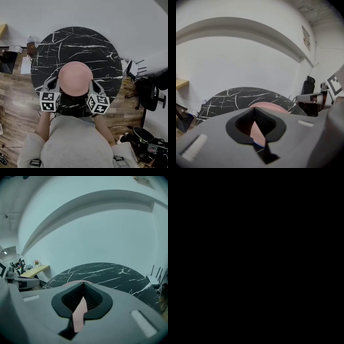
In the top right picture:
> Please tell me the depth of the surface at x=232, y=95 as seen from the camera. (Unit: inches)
14.5 in.
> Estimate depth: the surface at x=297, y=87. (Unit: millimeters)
Roughly 954 mm.
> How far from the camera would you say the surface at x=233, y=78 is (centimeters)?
It's 53.5 cm away.
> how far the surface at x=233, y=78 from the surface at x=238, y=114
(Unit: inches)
Around 22.0 in.
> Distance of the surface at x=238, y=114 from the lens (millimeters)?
Approximately 69 mm.
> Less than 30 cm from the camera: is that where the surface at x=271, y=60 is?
No
